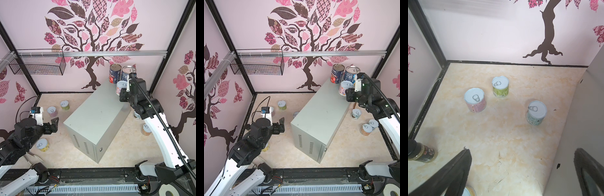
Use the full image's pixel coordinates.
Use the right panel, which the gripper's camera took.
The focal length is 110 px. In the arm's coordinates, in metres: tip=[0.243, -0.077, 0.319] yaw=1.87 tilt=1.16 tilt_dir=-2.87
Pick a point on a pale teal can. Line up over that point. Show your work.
Pale teal can: at (536, 112)
Where the gripper would land: (512, 181)
Offset right in the image ≈ 0.080 m
Offset up in the image ≈ 0.190 m
Image right, in the arm's axes = (cos(yaw), sin(yaw)) = (cos(1.87), sin(1.87)) = (-0.295, 0.956)
Image up, in the arm's axes = (-sin(yaw), cos(yaw)) = (-0.956, -0.295)
Move = offset right × image right + offset up × image up = 0.080 × (-0.295, 0.956) + 0.190 × (-0.956, -0.295) = (-0.205, 0.020) m
New position = tip + move = (0.243, -0.077) + (-0.205, 0.020) = (0.038, -0.057) m
Length of the move = √((-0.205)² + 0.020²) = 0.206 m
Lined up before moving (within 0.02 m)? 0.206 ≥ 0.02, so no
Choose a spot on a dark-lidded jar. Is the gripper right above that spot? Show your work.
Dark-lidded jar: at (416, 152)
Where the gripper would land: (512, 181)
Offset right in the image ≈ -0.246 m
Offset up in the image ≈ 0.051 m
Image right, in the arm's axes = (cos(yaw), sin(yaw)) = (cos(1.87), sin(1.87)) = (-0.295, 0.956)
Image up, in the arm's axes = (-sin(yaw), cos(yaw)) = (-0.956, -0.295)
Move = offset right × image right + offset up × image up = -0.246 × (-0.295, 0.956) + 0.051 × (-0.956, -0.295) = (0.024, -0.250) m
New position = tip + move = (0.243, -0.077) + (0.024, -0.250) = (0.267, -0.327) m
Length of the move = √(0.024² + (-0.250)²) = 0.251 m
Lined up (within 0.02 m)? 0.251 ≥ 0.02, so no
